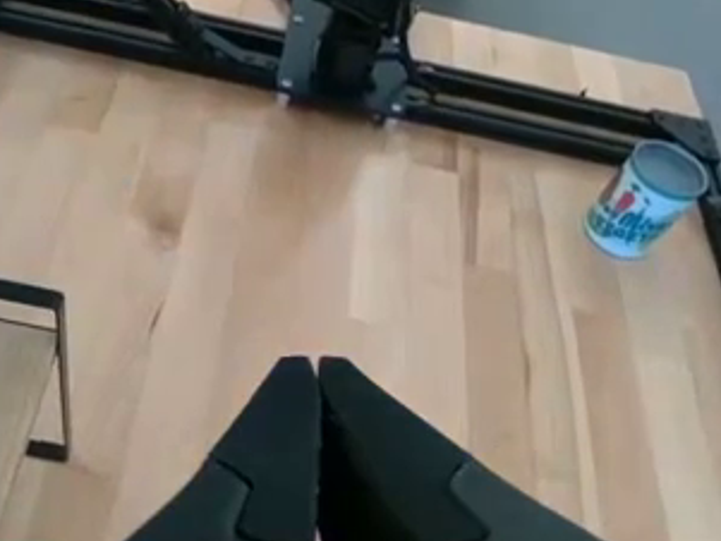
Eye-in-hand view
- What is the depth value of the spot at pixel (544, 484)? A rough figure will do.
- 57 cm
- Can you tell how far the spot at pixel (425, 219) is from the camera? A rough figure will do.
- 70 cm
- Let me know the depth of the spot at pixel (446, 319). A rough figure will do.
- 64 cm
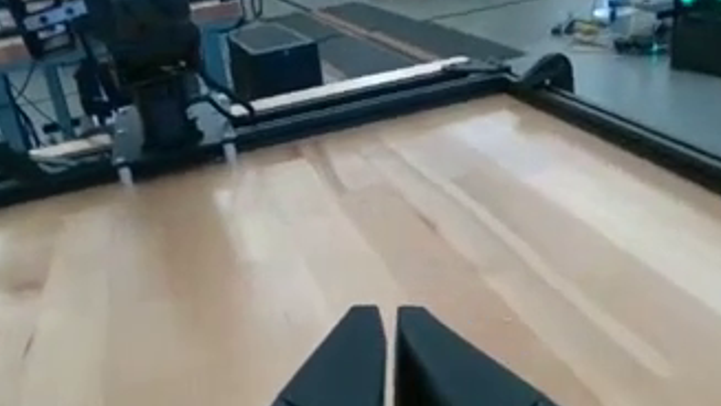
- What is the depth value of the spot at pixel (653, 51)? A rough figure will do.
- 403 cm
- Can you tell how far the spot at pixel (488, 173) is from the camera? A rough figure will do.
- 60 cm
- Let me know the depth of the spot at pixel (448, 369). A rough figure will do.
- 8 cm
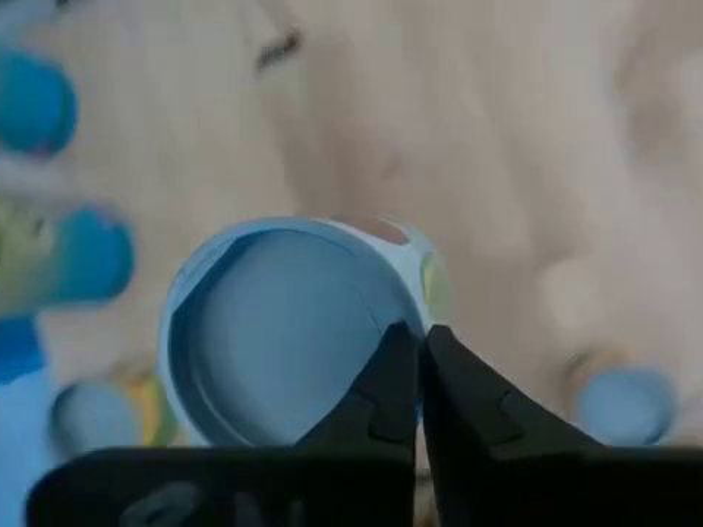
- What is the depth value of the spot at pixel (41, 106)? A rough figure will do.
- 28 cm
- Can you tell how far the spot at pixel (579, 255) is from the camera? A rough figure will do.
- 37 cm
- Let me know the depth of the spot at pixel (697, 151). A rough figure will do.
- 35 cm
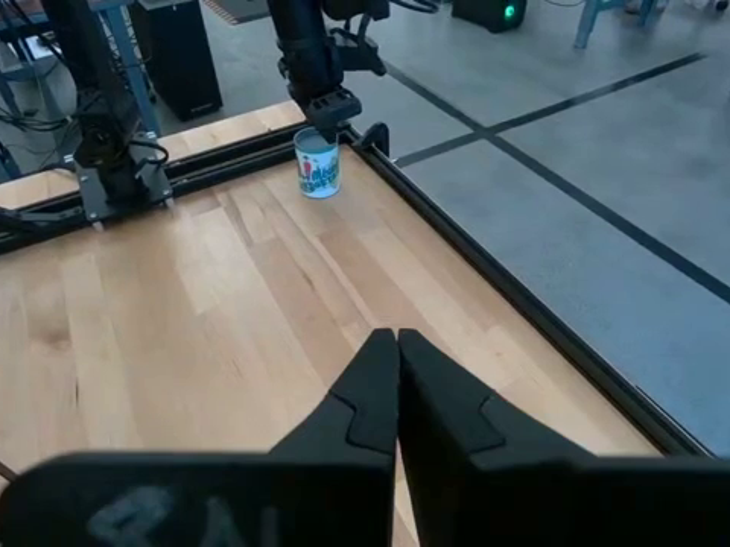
- What is the depth value of the spot at pixel (361, 73)? A rough figure will do.
- 297 cm
- Can you tell how far the spot at pixel (592, 251) is from the camera? A rough figure will do.
- 187 cm
- Let me know the depth of the spot at pixel (472, 64). A rough figure will do.
- 301 cm
